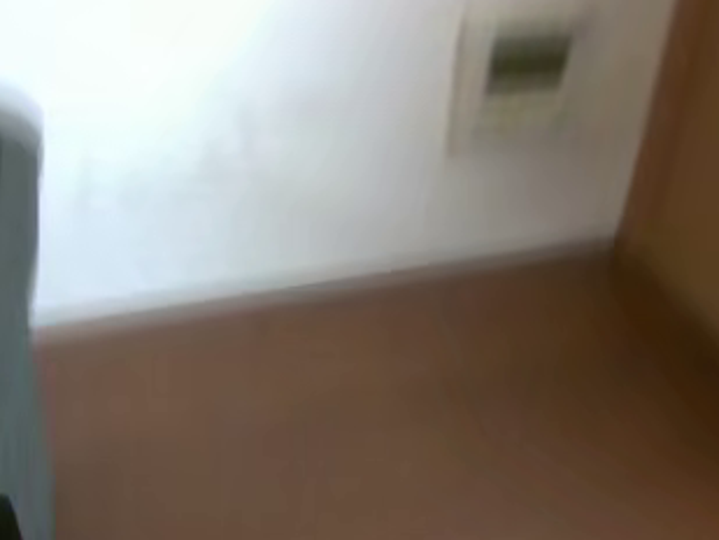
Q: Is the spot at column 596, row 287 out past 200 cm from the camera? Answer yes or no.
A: no
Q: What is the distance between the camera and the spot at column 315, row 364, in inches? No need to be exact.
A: approx. 25 in
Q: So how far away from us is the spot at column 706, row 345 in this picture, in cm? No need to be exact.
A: approx. 68 cm
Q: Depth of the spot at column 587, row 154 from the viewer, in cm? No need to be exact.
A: approx. 79 cm
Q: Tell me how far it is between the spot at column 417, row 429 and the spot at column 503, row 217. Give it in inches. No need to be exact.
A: approx. 12 in
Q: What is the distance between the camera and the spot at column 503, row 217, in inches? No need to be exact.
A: approx. 31 in
